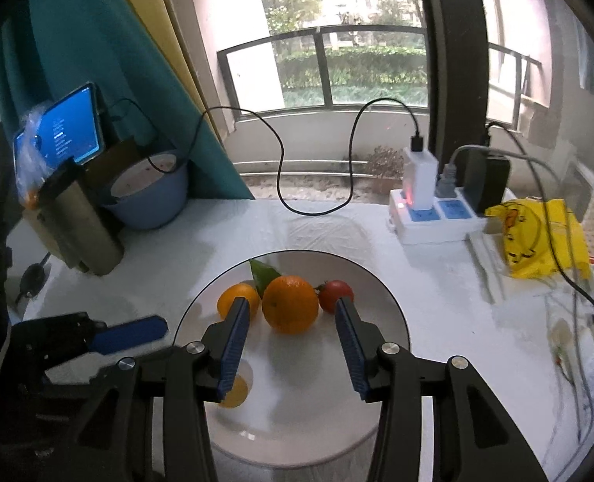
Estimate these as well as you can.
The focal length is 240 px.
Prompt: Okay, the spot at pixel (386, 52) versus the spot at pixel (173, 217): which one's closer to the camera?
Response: The spot at pixel (173, 217)

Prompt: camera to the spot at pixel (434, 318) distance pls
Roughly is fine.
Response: ~173 millimetres

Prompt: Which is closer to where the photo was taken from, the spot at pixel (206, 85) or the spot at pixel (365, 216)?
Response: The spot at pixel (365, 216)

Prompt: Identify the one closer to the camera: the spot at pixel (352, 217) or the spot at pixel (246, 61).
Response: The spot at pixel (352, 217)

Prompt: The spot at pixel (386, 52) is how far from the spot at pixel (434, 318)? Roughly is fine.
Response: ~1760 millimetres

